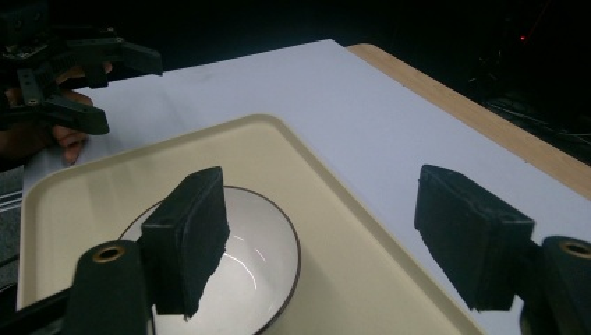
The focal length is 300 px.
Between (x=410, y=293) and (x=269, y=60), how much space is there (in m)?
0.42

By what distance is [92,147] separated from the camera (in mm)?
342

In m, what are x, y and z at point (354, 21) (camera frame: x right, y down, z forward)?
(0.246, -0.599, 1.242)

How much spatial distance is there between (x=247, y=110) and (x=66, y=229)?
23.8 cm

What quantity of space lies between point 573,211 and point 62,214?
49.6cm

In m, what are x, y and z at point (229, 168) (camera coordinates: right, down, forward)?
(-0.071, 0.001, 0.327)

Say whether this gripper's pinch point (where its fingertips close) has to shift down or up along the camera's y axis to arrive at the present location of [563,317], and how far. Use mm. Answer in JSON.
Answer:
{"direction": "down", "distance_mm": 18}

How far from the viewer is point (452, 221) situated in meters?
0.08

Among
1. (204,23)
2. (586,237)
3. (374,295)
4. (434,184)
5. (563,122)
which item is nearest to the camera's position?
(434,184)

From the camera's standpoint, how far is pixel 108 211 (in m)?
0.28

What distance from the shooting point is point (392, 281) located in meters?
0.24

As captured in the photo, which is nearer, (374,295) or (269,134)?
(374,295)

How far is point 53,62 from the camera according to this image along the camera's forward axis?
26.6 centimetres

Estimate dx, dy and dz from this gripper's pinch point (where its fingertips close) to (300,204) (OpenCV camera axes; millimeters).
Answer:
(-4, 30, 183)

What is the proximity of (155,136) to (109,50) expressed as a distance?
0.10 meters

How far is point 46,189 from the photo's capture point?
0.944 feet

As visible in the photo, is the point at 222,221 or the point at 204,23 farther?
the point at 204,23

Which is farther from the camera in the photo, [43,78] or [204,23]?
[204,23]

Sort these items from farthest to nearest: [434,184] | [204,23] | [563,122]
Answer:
[563,122], [204,23], [434,184]

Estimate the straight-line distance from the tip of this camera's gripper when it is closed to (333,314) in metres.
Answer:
0.15

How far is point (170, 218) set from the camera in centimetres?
6.6

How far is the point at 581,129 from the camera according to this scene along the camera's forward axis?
4.944 feet

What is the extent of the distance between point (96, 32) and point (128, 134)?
11.3cm

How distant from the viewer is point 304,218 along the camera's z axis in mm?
284

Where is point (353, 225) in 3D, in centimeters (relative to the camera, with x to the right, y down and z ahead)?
(5.4, 5.4, 28.0)

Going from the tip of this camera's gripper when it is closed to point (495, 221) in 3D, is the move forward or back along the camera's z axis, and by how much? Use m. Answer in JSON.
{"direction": "back", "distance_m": 0.048}

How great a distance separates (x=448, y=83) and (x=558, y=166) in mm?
1308
